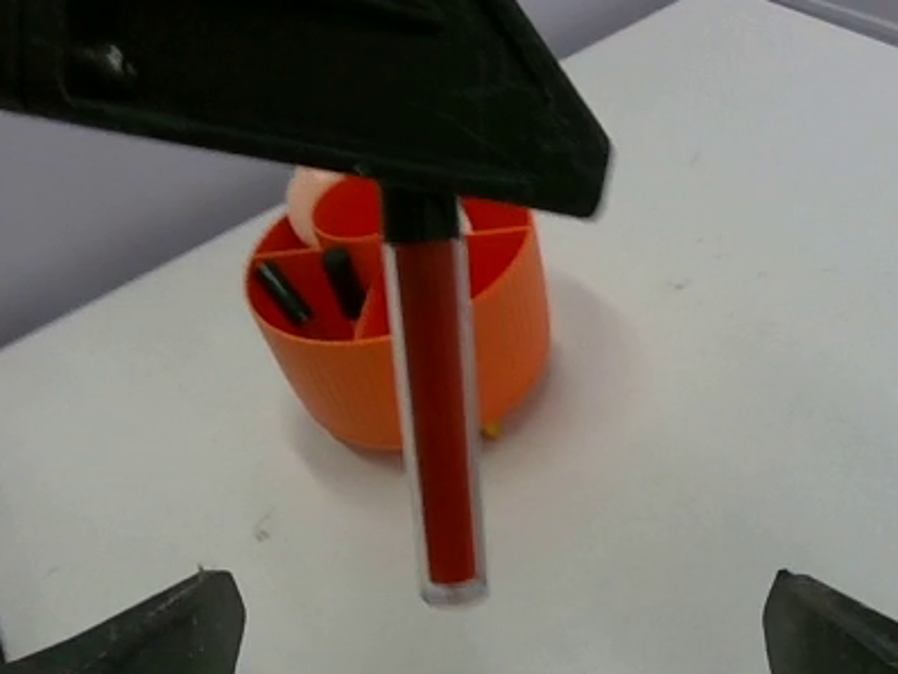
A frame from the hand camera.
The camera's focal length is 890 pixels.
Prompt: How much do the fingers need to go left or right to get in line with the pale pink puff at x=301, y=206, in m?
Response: 0.104 metres to the left.

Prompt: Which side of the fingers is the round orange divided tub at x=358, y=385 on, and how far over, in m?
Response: 0.066 metres to the left.

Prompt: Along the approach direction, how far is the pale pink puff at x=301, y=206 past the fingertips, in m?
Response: About 0.324 metres.

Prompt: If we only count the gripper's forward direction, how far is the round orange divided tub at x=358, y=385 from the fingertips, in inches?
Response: About 8.7 inches.

